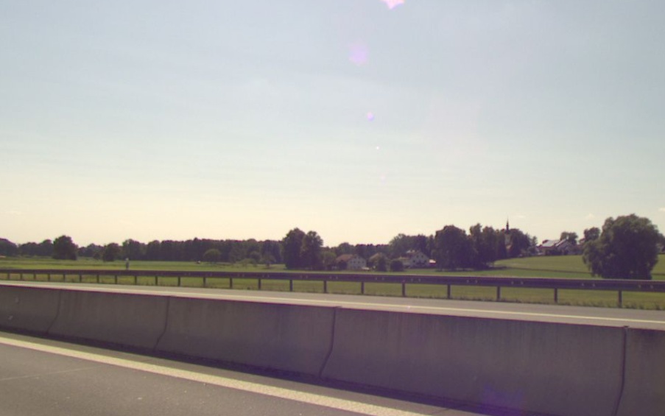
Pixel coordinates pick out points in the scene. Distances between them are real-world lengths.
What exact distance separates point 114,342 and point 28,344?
1860 millimetres

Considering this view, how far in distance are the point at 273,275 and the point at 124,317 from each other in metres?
18.3

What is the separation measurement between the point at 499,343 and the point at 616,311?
13.4 m

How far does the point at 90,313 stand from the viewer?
493 inches

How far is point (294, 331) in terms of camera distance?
8.81 metres

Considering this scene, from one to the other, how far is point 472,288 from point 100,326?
13.4 meters

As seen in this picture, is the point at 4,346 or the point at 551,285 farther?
the point at 551,285

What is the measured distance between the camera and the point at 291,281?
95.4ft

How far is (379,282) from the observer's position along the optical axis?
2569 centimetres

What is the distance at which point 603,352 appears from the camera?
6015 millimetres

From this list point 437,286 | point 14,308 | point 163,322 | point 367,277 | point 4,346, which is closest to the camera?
point 163,322

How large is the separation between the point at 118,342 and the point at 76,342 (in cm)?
132

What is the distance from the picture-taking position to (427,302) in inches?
897

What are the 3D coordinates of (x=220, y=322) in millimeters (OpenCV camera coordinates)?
(-1469, 1497, 9877)

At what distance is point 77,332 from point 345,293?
1510 cm

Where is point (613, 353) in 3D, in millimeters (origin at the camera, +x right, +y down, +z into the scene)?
(2357, 1190, 5955)

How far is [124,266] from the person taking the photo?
3827 centimetres

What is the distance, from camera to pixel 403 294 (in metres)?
25.4

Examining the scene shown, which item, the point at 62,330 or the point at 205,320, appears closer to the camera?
the point at 205,320

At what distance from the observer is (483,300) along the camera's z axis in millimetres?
23202

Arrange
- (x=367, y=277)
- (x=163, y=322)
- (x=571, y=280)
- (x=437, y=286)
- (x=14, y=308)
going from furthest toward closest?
(x=367, y=277), (x=437, y=286), (x=571, y=280), (x=14, y=308), (x=163, y=322)

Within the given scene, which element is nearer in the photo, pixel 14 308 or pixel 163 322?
pixel 163 322

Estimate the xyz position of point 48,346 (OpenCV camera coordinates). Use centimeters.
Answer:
(-448, 215, 1201)
